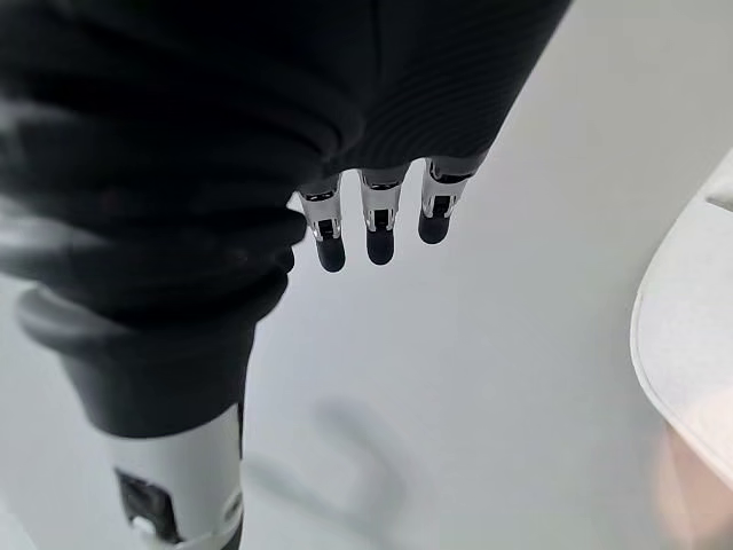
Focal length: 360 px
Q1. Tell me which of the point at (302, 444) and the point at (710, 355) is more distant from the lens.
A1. the point at (302, 444)

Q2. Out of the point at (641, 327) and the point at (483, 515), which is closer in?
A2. the point at (641, 327)

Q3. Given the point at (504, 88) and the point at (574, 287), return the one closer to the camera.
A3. the point at (504, 88)

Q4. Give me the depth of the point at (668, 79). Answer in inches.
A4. 17.4 inches

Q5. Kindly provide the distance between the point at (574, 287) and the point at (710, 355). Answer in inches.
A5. 6.8 inches

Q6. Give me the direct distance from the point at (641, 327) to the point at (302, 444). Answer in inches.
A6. 18.5 inches

